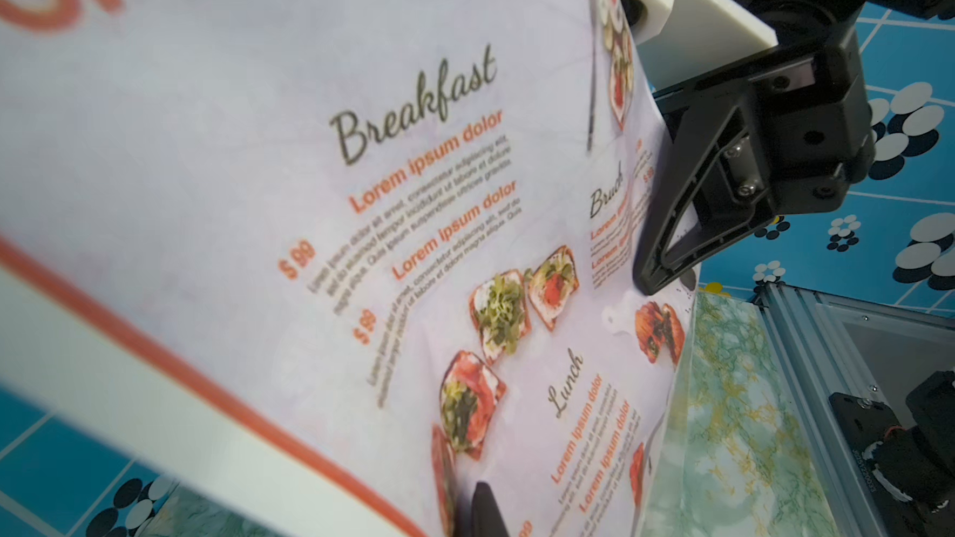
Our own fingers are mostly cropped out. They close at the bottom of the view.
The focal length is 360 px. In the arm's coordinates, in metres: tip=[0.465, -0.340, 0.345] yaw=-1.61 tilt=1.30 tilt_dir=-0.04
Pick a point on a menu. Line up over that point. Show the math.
Menu: pixel (326, 194)
Going straight down, the gripper lands at: (454, 502)
Offset right in the picture ≈ -0.024 m
Offset up in the picture ≈ 0.023 m
Picture right, in the arm's axes = (cos(yaw), sin(yaw)) = (cos(-1.61), sin(-1.61)) = (-0.039, -0.999)
Picture up, in the arm's axes = (-sin(yaw), cos(yaw)) = (0.999, -0.039)
Move = offset right · picture right + offset up · picture up = -0.024 · (-0.039, -0.999) + 0.023 · (0.999, -0.039) = (0.024, 0.023) m
Goal = tip + move = (0.465, -0.340) + (0.024, 0.023) = (0.489, -0.317) m
Length of the move = √(0.024² + 0.023²) = 0.033 m
Lined up before moving (within 0.02 m)? 0.033 ≥ 0.02, so no
